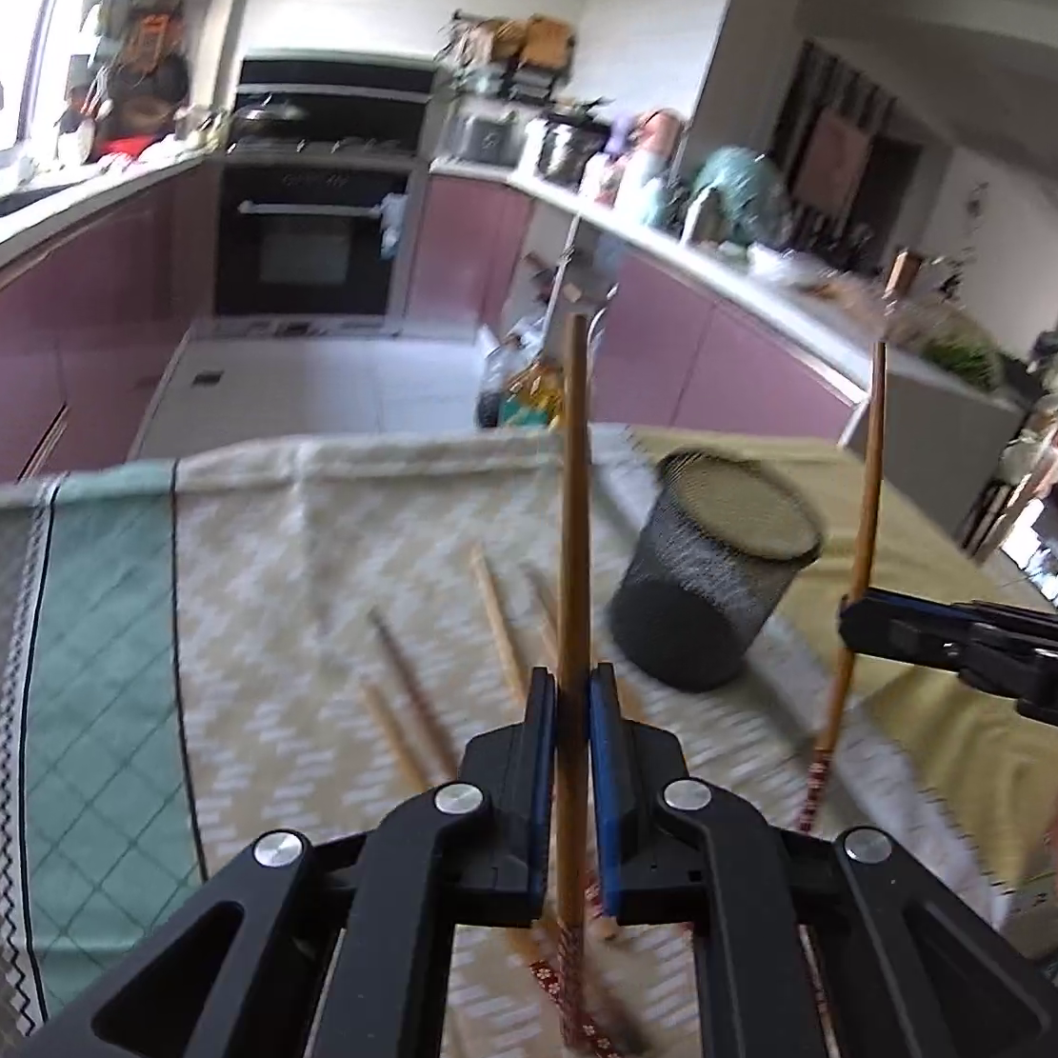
1. i wonder if the dark perforated utensil cup is wider than 55 millimeters
True or false?
True.
2. Give me the longest visible dimension of the dark perforated utensil cup. In mm, please. A rough figure will do. Number only.
122
3. what is distance of the patterned cloth located at x=190, y=597 to the camera
In mm, please. A rough figure will do. Number only.
243
